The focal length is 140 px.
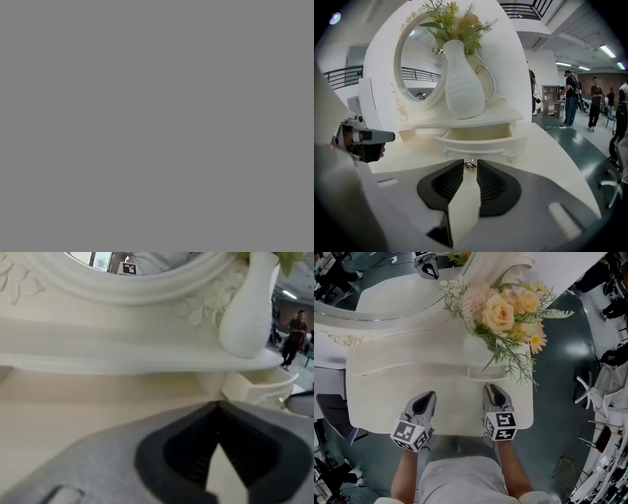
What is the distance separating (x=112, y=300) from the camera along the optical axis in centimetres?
24.0

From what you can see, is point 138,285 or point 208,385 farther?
point 208,385

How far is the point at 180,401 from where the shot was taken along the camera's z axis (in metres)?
0.31

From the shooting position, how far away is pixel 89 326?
0.868ft

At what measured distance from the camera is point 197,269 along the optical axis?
0.21 m

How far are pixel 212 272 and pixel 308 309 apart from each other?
19.148ft

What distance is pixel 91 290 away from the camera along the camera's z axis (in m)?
0.23

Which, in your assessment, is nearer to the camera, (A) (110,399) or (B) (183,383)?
(A) (110,399)

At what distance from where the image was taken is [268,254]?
142mm

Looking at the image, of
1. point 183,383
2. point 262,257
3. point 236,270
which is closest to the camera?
point 262,257

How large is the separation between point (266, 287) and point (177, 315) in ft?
0.61

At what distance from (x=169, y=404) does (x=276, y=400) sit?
22.7 cm

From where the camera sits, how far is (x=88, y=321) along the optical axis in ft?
0.85

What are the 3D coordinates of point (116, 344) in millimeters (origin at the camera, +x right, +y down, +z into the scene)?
(-69, -52, 246)

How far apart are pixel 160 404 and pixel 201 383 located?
0.12 metres

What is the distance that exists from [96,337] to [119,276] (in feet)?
0.36

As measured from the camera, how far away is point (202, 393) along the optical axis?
33.6 cm

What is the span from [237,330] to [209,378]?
0.445ft

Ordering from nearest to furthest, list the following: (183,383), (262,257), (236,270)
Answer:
1. (262,257)
2. (236,270)
3. (183,383)

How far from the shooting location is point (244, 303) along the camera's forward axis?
0.663 feet

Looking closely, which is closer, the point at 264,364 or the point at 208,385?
the point at 264,364

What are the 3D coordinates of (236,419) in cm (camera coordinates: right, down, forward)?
(4.5, 2.8, 8.2)

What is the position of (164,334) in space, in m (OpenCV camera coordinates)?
(0.012, -0.085, 0.289)
